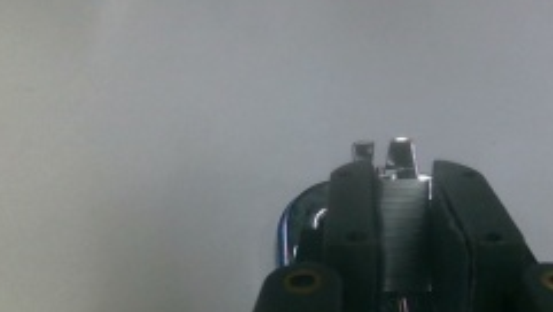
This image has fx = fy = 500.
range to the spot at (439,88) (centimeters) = 17.7
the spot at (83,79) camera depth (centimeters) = 19.6
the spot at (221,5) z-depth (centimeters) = 21.1
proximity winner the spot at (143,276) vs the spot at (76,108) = spot at (143,276)
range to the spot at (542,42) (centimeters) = 18.4
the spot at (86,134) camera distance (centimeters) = 18.2
